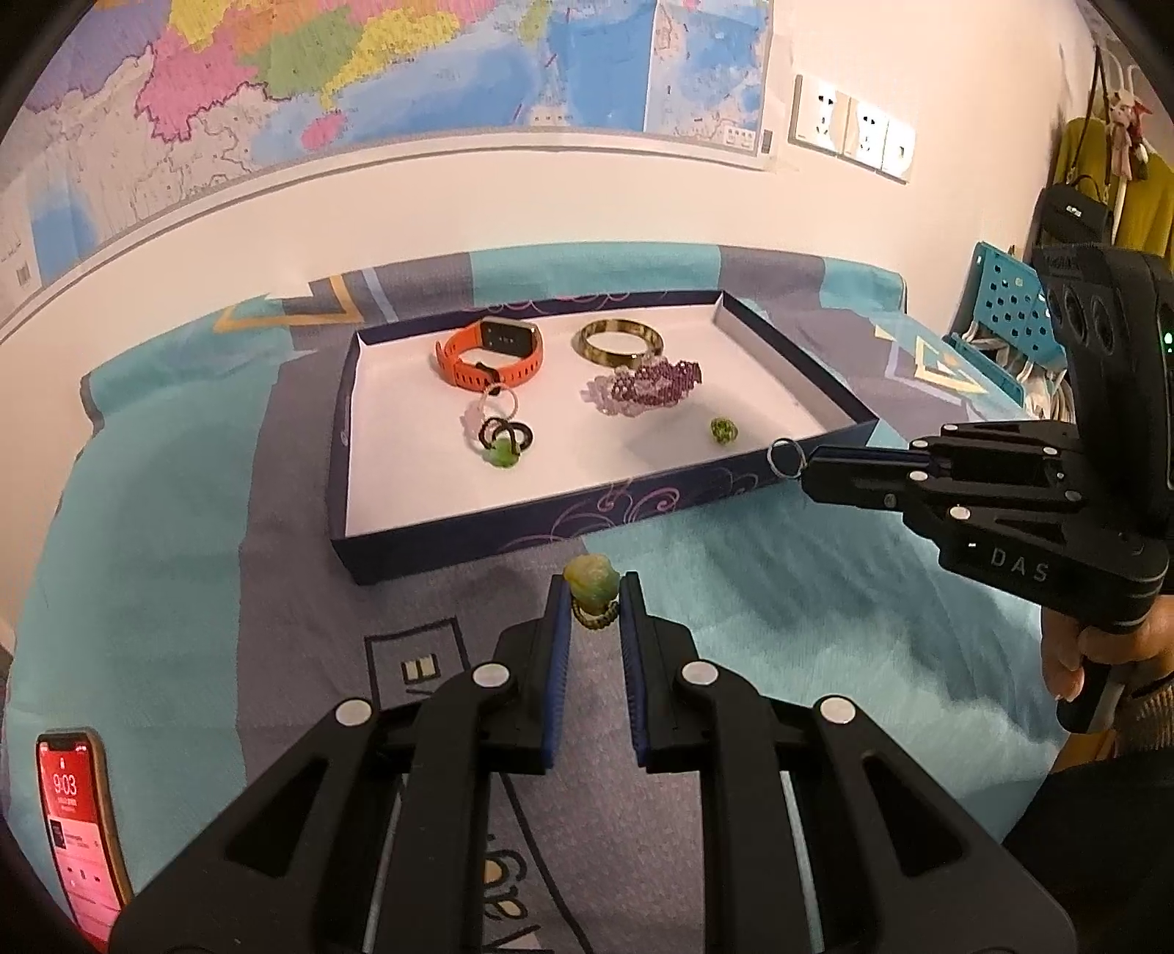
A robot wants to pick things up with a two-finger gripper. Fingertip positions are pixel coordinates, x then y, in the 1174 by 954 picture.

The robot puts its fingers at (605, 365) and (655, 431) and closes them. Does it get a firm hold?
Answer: Yes

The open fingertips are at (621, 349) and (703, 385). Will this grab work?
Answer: No

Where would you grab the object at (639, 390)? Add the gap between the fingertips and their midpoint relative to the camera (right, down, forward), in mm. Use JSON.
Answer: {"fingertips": [[632, 371], [690, 417]], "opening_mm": 55, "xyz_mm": [42, -50, 274]}

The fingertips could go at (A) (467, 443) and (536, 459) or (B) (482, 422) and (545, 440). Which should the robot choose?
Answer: A

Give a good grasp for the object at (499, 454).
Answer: [[461, 454], [539, 447]]

